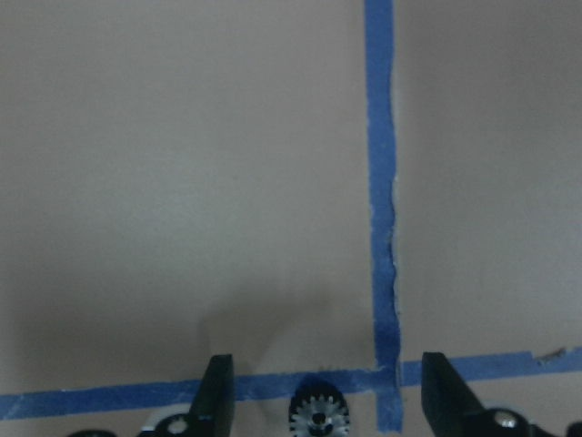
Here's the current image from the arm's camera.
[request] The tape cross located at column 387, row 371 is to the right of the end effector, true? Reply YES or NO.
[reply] YES
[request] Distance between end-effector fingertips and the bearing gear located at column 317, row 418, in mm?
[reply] Approx. 17 millimeters
